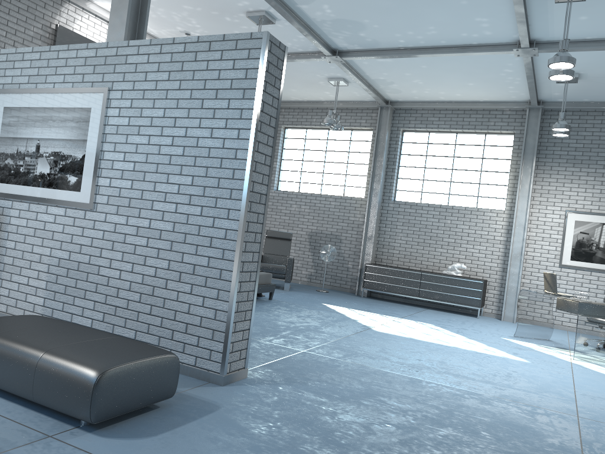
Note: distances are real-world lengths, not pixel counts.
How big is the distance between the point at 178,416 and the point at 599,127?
9012mm

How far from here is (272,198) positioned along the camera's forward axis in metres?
12.0

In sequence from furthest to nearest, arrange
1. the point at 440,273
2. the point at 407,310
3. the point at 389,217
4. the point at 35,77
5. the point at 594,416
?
the point at 389,217 > the point at 440,273 > the point at 407,310 > the point at 35,77 > the point at 594,416

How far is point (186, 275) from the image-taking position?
12.6 feet

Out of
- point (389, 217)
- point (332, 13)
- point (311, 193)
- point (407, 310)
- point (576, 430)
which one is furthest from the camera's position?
point (311, 193)

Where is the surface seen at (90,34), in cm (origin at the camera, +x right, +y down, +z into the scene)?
(-312, -283, 770)

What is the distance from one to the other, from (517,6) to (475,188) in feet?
16.0

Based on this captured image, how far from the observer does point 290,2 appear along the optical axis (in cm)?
664

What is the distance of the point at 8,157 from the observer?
481cm

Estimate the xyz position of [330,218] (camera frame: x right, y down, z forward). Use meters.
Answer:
(0.61, -0.19, 11.32)

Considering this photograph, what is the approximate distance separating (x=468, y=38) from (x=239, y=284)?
5.19 m

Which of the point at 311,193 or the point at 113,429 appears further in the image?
the point at 311,193

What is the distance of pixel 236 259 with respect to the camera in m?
3.66

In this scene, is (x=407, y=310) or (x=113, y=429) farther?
(x=407, y=310)

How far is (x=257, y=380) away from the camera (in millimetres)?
3885

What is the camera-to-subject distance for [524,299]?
7.75 meters

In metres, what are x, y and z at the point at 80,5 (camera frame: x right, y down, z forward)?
(-3.08, -3.08, 7.29)

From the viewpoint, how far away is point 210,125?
12.6ft

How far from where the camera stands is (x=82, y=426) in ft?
8.83

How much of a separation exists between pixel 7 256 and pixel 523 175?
825 centimetres

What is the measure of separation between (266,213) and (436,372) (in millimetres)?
2283

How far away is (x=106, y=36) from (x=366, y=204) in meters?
5.80
